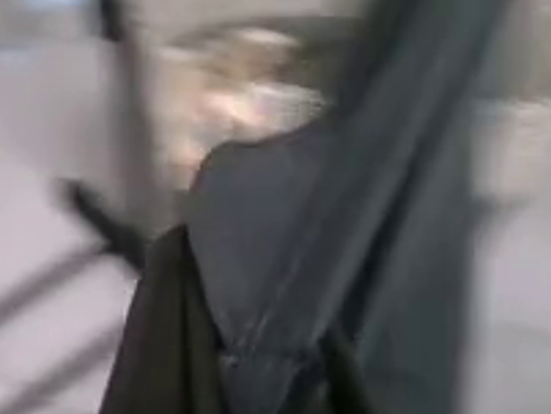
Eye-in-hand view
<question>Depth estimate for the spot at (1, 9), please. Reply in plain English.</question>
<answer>The photo places the spot at (1, 9) at a depth of 1.5 m.</answer>
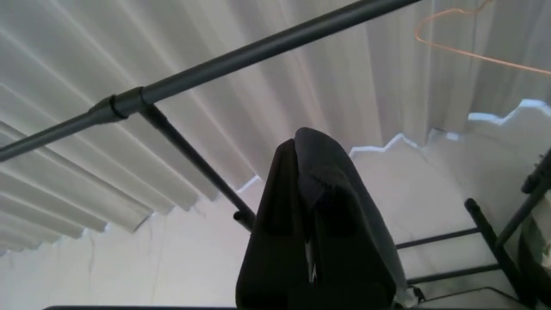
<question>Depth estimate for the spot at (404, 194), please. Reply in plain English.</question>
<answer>The photo places the spot at (404, 194) at a depth of 1.3 m.</answer>
